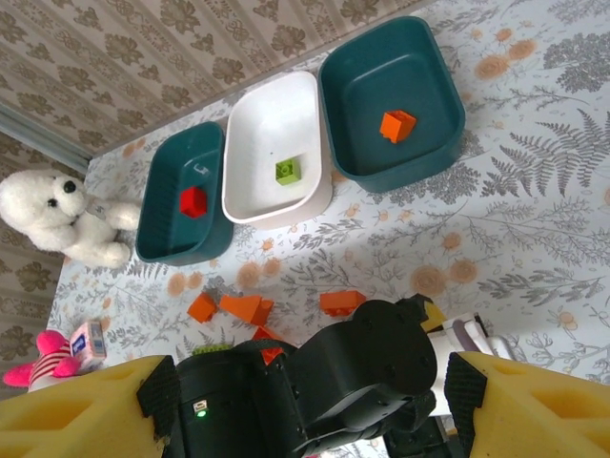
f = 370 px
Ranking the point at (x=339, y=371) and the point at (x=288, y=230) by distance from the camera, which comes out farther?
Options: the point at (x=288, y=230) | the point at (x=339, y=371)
the point at (x=288, y=230)
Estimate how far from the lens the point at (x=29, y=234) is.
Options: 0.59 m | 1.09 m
0.59 m
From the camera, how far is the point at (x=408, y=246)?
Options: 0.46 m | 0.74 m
0.46 m
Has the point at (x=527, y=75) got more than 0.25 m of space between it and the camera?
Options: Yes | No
Yes
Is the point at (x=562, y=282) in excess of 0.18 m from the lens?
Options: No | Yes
Yes
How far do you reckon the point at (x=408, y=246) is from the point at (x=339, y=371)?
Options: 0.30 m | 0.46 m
0.30 m
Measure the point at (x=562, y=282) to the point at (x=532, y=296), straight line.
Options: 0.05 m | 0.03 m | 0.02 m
0.03 m
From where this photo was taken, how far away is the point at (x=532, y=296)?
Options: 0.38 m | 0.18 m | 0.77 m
0.38 m
